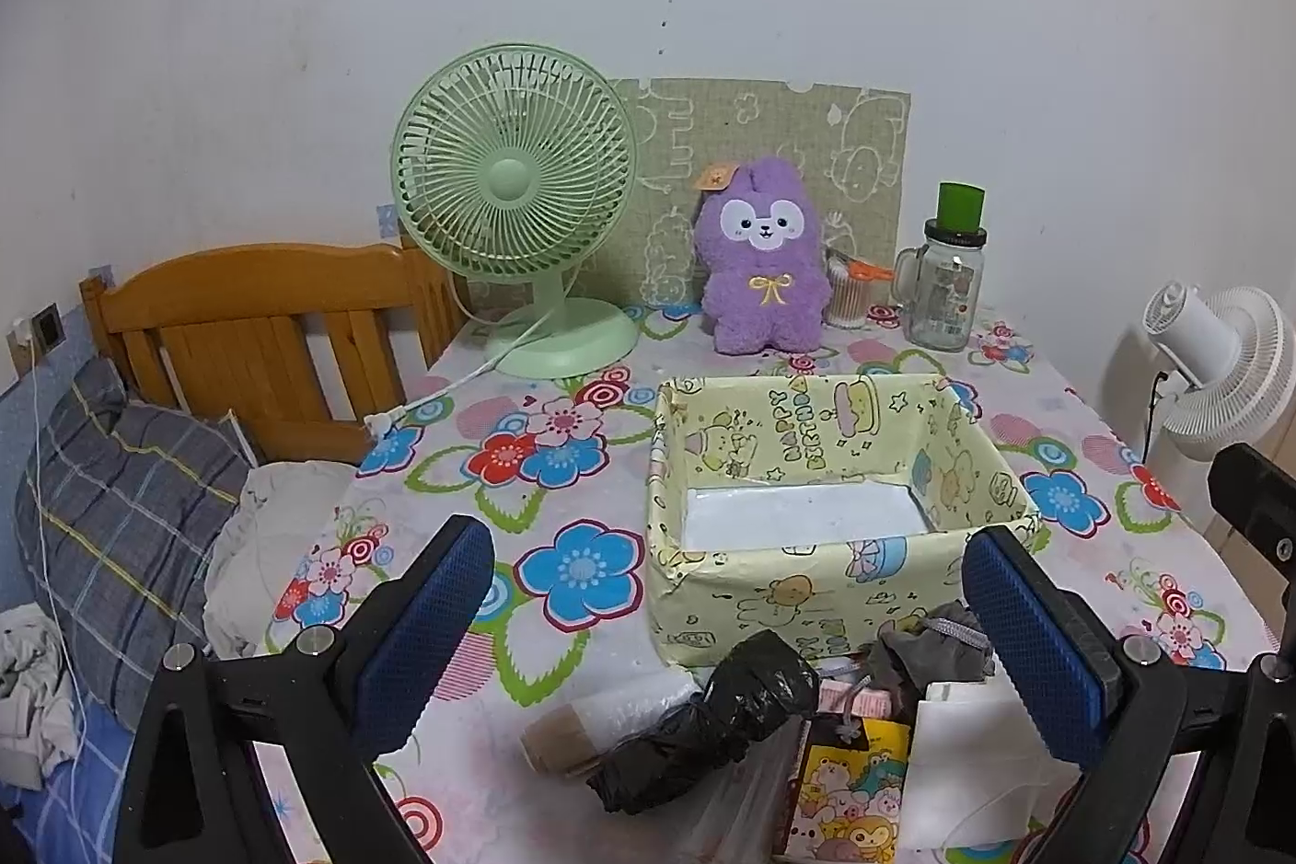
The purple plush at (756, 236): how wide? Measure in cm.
12.7
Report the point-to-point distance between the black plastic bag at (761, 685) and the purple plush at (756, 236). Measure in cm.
45.8
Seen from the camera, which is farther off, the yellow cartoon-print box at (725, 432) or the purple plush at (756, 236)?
purple plush
